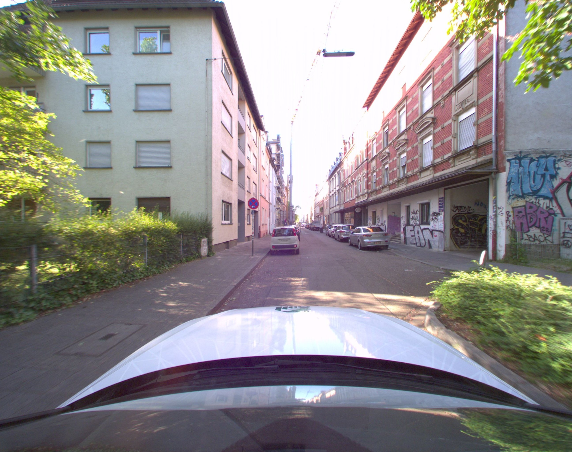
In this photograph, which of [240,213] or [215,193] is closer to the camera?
[215,193]

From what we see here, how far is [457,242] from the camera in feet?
37.1

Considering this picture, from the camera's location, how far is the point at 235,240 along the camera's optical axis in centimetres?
1456

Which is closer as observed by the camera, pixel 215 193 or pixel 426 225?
pixel 215 193

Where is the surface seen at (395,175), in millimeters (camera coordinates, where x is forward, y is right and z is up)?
(17060, 8409, 3907)

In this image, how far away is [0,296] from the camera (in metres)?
3.10

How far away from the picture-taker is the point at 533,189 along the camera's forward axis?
8.06 meters

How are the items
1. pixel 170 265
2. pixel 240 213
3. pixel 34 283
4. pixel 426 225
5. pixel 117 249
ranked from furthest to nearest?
pixel 240 213, pixel 426 225, pixel 170 265, pixel 117 249, pixel 34 283

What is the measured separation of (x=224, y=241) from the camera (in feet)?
39.8

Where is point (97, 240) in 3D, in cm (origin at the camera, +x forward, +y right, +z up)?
(446, -401, -33)

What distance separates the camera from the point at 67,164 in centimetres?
671

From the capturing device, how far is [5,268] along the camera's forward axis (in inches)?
124

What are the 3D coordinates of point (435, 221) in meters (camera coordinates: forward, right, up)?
(12.12, 8.23, 0.17)

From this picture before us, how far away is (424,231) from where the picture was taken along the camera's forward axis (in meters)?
13.1

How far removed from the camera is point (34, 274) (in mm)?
3572

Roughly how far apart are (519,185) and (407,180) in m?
7.29

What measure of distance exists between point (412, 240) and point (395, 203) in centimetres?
471

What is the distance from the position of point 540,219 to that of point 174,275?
42.8 ft

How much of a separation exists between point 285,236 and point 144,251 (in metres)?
6.68

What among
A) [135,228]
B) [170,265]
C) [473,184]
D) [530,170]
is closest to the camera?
[135,228]

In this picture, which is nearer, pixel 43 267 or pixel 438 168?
pixel 43 267

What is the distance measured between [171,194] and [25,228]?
289 inches

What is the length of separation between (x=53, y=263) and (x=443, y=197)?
48.9 feet
